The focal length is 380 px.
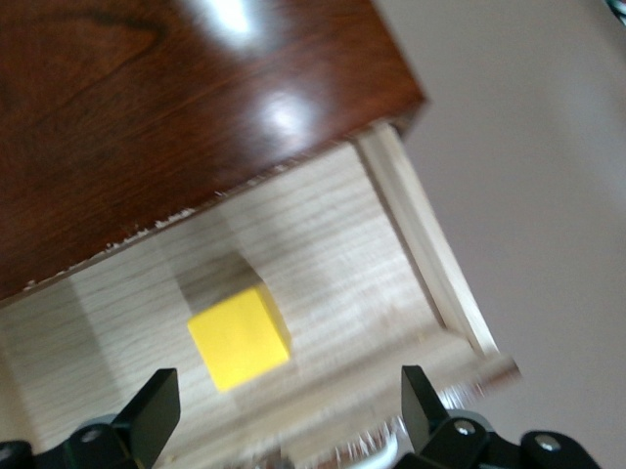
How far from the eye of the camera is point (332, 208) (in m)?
0.29

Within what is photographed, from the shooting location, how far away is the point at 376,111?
203 mm

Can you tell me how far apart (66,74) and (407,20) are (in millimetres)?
340

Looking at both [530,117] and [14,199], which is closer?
[14,199]

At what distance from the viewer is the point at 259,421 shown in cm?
26.7

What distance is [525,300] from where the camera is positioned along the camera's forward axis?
1.308 ft

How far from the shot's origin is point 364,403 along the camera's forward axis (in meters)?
0.25

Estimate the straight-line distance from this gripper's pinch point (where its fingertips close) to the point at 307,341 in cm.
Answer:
11.9

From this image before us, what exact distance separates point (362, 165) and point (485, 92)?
0.686 ft

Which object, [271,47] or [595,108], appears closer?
[271,47]

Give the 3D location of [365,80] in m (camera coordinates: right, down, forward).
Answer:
(0.027, -0.084, 0.204)

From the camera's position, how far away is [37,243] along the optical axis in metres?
0.19

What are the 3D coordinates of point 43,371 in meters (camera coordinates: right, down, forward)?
(-0.198, 0.099, 0.273)

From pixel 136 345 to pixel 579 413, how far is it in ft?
1.42

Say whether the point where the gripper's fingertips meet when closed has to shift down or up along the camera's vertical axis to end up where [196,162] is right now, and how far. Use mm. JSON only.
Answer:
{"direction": "up", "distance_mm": 98}

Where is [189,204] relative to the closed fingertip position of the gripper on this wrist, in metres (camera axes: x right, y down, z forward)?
(-0.055, -0.076, 0.032)

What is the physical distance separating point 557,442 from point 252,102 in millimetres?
189

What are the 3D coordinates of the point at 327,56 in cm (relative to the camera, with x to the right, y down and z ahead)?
(0.6, -9.8, 20.5)

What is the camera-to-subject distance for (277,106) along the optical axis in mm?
202

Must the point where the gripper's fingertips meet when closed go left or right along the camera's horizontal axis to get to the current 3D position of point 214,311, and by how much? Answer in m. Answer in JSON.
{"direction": "left", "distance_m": 0.049}

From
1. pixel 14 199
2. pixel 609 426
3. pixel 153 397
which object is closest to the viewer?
pixel 153 397

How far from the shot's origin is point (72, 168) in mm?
198

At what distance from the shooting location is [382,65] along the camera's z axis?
0.674ft

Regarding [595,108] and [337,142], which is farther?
[595,108]

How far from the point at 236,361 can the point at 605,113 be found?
0.45 meters

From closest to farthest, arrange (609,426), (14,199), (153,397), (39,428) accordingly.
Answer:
(153,397) < (14,199) < (39,428) < (609,426)

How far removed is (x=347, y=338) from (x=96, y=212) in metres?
0.19
